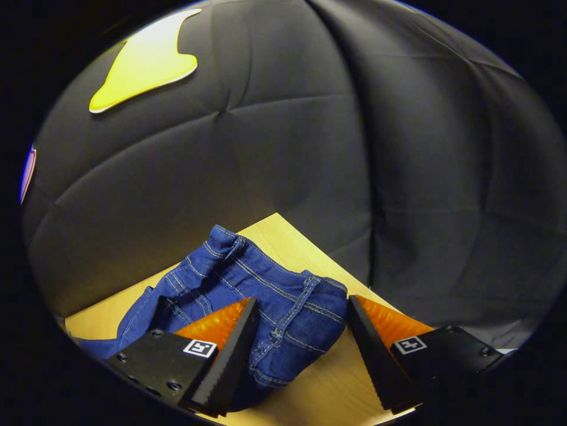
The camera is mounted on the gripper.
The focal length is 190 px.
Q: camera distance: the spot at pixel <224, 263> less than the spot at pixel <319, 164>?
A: yes
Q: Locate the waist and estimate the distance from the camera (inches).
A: <273, 289>, 5.9 inches
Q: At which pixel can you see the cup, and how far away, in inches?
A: I'd need a view that shows the cup, and this one doesn't.
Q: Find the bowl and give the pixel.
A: I can't find the bowl in this picture.
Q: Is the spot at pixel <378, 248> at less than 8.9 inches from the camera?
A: no
